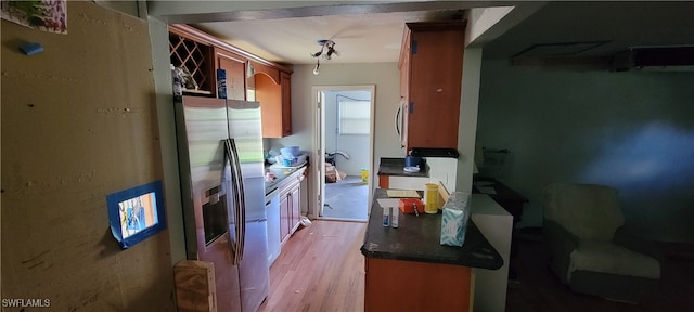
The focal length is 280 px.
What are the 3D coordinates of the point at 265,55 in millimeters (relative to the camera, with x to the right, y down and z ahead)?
(-931, -1140, 3180)

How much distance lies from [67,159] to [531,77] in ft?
12.6

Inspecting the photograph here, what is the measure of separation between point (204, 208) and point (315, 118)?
244 cm

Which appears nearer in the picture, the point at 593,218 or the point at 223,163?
the point at 223,163

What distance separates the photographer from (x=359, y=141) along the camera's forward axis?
665 centimetres

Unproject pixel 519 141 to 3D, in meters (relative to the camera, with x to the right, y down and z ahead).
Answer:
(2.04, -0.17, 3.29)

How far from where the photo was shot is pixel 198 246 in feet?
4.78

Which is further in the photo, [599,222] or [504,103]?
[504,103]

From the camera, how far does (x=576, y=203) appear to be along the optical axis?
2.53 meters

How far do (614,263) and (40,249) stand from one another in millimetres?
3329

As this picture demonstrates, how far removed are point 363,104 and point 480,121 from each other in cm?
359

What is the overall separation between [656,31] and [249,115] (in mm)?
2923

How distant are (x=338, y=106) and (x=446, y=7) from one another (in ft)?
18.3

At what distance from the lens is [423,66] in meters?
1.72

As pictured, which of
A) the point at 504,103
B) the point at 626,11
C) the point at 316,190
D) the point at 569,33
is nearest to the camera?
the point at 626,11

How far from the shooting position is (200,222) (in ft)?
4.80

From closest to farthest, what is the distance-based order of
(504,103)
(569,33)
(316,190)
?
(569,33) < (504,103) < (316,190)

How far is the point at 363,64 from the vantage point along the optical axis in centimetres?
362

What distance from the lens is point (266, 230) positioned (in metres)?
2.35

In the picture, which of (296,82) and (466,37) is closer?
(466,37)

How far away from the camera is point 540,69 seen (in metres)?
3.12

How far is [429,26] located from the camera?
1674mm

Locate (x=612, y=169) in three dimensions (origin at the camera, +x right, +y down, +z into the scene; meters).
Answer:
(3.09, 0.16, 3.26)
